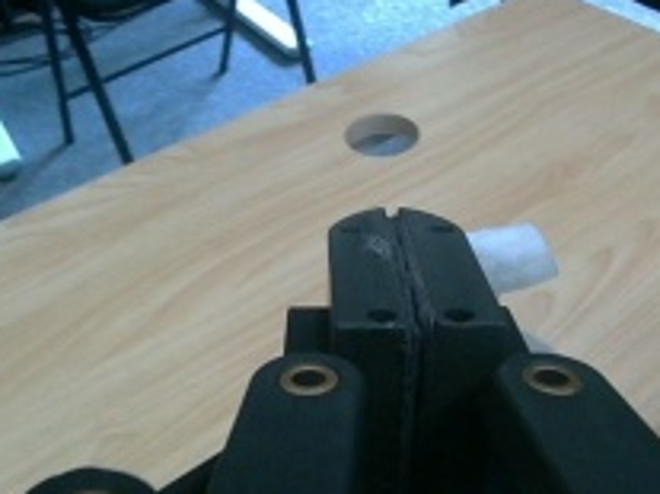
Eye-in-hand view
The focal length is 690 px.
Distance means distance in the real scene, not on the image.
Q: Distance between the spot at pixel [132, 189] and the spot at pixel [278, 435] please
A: About 15.9 in.
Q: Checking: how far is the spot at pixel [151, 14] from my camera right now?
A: Its depth is about 76.6 in.
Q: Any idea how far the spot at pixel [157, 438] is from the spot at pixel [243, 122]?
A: Best guess: 9.7 in.
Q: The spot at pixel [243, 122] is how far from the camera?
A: It's 19.2 in away.
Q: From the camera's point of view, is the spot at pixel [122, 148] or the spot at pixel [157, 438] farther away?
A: The farther one is the spot at pixel [122, 148].
